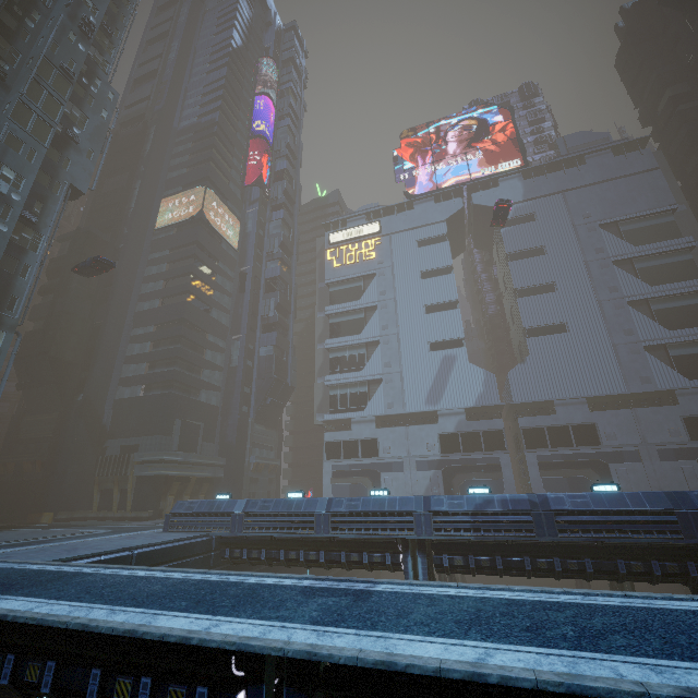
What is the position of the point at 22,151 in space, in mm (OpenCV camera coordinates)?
(-26338, -15961, 28141)

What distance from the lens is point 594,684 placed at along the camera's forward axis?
4.46m

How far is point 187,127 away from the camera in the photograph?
5975 cm

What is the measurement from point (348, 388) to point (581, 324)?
3186 centimetres

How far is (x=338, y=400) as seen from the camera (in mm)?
51969

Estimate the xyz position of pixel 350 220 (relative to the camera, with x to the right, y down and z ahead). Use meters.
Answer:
(0.29, -23.06, 62.81)

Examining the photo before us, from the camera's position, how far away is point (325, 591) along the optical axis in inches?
352

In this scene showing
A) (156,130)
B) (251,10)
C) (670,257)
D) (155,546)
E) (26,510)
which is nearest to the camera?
(155,546)

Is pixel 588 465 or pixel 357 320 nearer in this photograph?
pixel 588 465

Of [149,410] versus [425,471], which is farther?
[425,471]

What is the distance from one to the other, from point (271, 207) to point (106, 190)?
84.3ft

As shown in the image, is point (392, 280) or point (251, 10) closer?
point (392, 280)

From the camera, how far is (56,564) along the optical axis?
13.6 metres

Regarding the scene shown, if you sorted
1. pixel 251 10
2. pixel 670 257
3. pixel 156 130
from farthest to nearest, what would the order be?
pixel 251 10 → pixel 156 130 → pixel 670 257

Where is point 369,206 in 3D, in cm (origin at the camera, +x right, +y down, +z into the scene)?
(407, -2873, 7044)

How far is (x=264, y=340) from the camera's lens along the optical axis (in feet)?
175

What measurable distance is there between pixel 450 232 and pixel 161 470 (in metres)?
54.5

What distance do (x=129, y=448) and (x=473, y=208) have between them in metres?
58.8

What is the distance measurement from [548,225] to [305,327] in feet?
155

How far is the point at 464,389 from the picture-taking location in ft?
151

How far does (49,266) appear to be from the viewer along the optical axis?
46.3m

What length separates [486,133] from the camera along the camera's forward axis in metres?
59.4

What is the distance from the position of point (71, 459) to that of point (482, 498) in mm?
41833
